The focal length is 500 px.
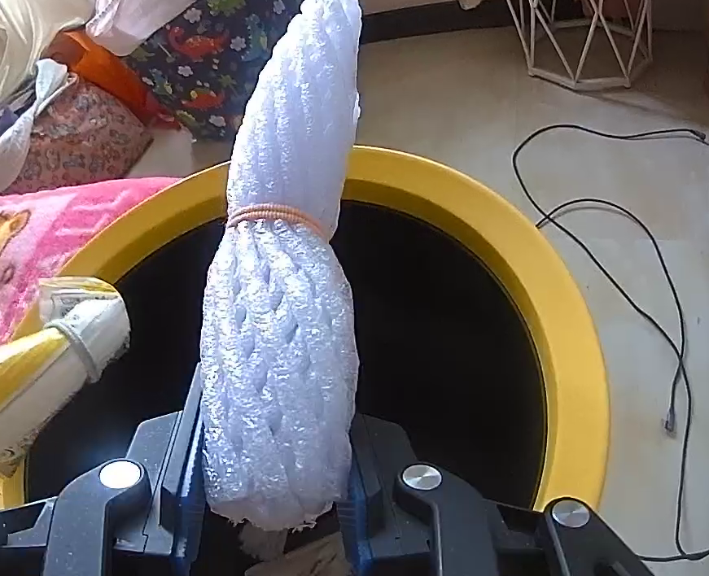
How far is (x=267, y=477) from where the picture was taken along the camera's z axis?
0.259 ft

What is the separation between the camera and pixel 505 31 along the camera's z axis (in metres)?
1.204

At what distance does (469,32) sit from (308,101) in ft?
4.464

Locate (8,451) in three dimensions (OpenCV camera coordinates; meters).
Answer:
(-0.118, 0.061, 0.138)

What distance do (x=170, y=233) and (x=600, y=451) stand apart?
8.96 inches

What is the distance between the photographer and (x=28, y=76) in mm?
1287

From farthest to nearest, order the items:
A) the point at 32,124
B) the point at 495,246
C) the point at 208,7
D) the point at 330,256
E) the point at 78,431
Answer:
the point at 32,124, the point at 208,7, the point at 78,431, the point at 495,246, the point at 330,256

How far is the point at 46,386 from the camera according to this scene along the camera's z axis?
14.7cm

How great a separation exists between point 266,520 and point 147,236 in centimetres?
20.9

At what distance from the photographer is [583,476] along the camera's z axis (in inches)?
5.18

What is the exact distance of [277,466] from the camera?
7.9 centimetres

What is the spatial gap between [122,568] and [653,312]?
0.781 meters

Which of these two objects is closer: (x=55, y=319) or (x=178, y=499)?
(x=178, y=499)

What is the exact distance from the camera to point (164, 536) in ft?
0.218

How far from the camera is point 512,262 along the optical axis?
0.187 m

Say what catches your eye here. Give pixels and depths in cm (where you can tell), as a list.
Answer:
- packet [28,383]: 14.1 cm
- floor cable [663,279]

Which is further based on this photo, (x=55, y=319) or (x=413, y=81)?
(x=413, y=81)

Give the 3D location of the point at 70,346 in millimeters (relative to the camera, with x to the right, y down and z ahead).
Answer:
(-99, 22, 155)
